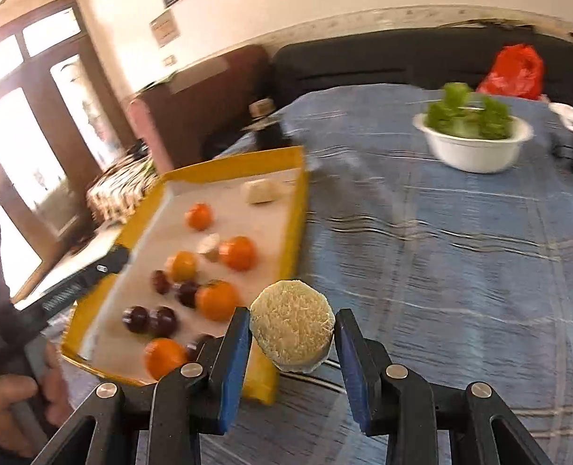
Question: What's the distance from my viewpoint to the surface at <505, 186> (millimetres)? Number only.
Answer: 256

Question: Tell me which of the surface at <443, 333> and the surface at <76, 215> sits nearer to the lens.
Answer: surface at <443, 333>

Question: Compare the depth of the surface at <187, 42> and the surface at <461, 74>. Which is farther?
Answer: surface at <187, 42>

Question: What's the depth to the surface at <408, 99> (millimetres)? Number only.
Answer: 517

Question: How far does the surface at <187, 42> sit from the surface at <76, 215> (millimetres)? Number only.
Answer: 2025

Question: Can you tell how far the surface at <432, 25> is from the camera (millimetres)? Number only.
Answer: 1098

